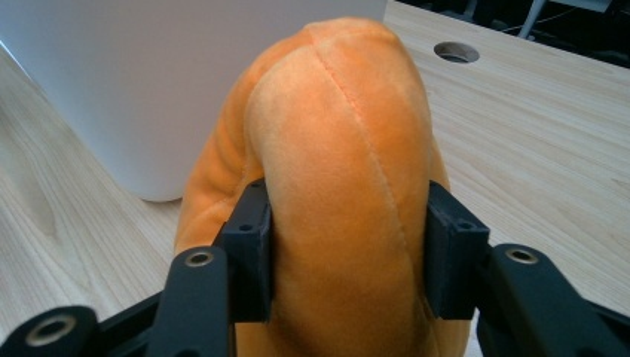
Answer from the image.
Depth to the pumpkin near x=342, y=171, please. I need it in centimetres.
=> 7.1 centimetres.
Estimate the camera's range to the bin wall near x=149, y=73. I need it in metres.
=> 0.139 metres.
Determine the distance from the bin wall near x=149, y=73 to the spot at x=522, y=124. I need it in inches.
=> 11.2 inches.
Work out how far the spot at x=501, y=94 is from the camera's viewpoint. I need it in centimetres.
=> 30.3 centimetres.
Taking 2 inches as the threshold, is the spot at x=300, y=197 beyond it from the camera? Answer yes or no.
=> Yes.
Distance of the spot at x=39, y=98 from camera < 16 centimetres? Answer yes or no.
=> No.
